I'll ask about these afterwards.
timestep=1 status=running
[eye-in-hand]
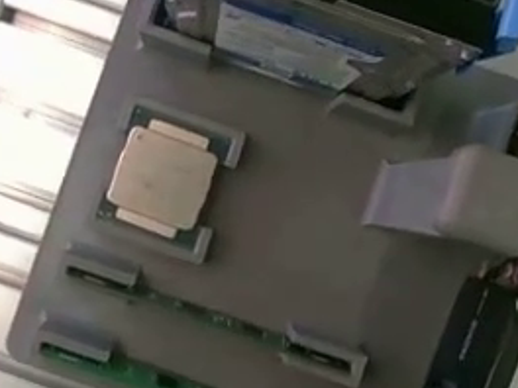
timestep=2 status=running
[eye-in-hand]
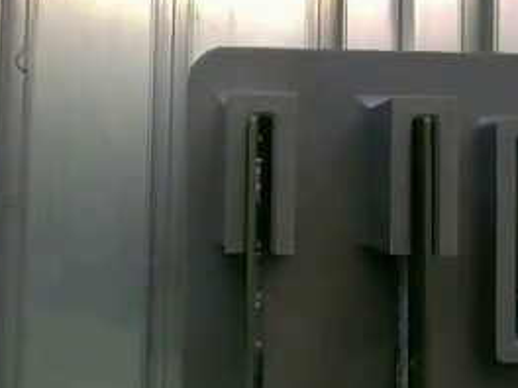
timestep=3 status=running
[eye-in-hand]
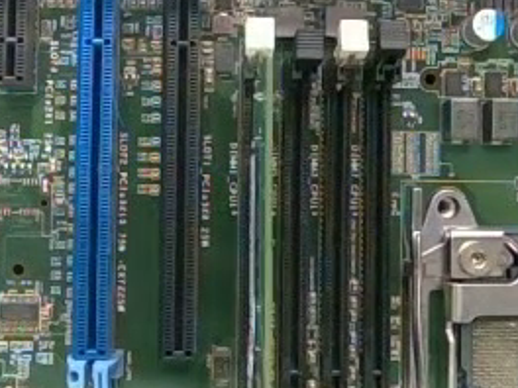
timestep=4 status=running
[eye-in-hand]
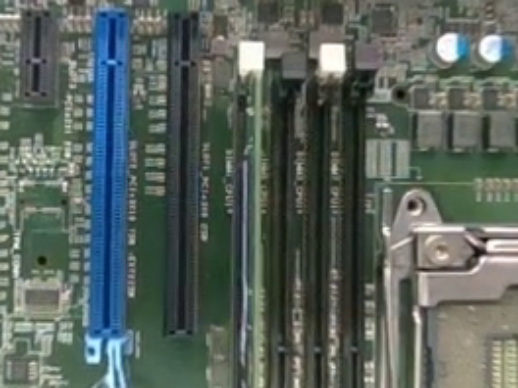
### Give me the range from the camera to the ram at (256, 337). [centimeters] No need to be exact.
22 centimetres

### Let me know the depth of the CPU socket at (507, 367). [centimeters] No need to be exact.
23 centimetres

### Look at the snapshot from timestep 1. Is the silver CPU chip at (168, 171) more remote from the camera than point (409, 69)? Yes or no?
yes

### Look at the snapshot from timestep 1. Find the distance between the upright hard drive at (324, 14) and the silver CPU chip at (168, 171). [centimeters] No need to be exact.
14 centimetres

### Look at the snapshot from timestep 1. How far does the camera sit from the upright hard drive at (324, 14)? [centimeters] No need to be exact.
24 centimetres

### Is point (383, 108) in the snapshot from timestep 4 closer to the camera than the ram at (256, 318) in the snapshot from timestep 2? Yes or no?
no

